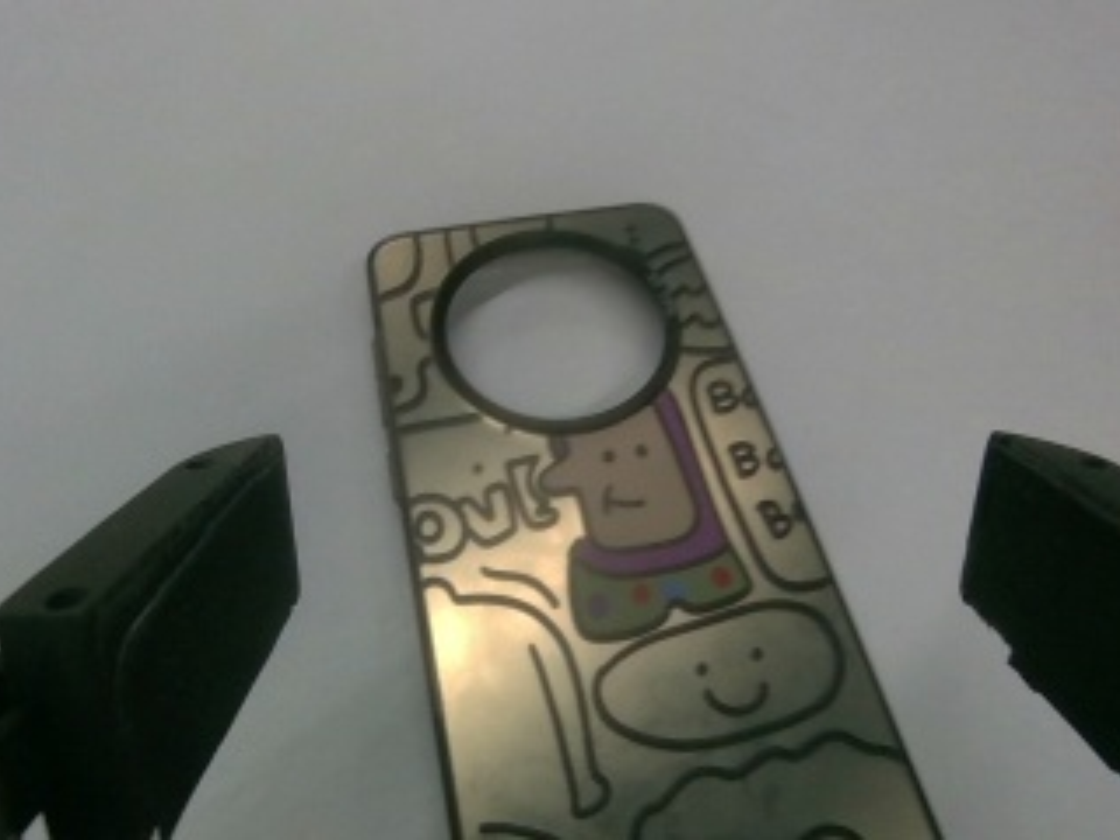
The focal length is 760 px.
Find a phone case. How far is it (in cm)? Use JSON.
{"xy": [659, 705], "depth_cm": 13.3}
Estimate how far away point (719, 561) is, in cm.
14.6
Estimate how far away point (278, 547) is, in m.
0.09
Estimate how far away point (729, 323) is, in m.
0.19
